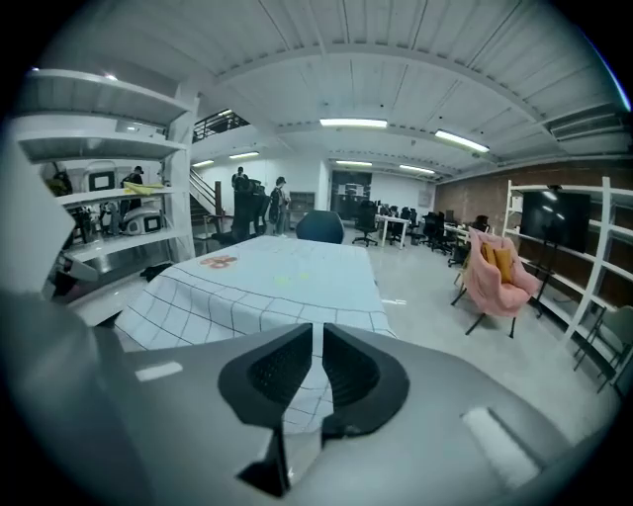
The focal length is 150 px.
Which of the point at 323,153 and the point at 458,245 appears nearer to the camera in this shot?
the point at 458,245

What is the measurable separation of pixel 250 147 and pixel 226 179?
4.661 feet

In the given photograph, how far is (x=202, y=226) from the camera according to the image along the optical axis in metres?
3.503

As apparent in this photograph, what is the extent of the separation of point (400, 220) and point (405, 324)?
2.835m

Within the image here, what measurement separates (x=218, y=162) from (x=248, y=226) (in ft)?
16.163

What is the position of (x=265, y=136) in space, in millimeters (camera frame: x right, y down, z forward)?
(-1516, -3234, 3492)

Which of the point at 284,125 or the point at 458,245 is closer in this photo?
the point at 458,245

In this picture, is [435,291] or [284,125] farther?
[284,125]

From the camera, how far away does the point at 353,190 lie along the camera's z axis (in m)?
4.917

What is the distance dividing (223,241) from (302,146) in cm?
391.1

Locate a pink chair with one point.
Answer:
[498, 273]

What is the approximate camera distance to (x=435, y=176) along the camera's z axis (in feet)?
13.987

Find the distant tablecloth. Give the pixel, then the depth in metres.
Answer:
(266, 281), 0.392 metres

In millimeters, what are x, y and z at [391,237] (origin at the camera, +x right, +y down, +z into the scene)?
(2111, -390, 4126)

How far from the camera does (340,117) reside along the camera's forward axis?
2463 mm

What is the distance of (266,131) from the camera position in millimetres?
2851

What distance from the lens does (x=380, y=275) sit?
2.141 metres

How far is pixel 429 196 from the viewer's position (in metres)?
4.585

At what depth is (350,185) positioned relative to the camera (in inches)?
192.47
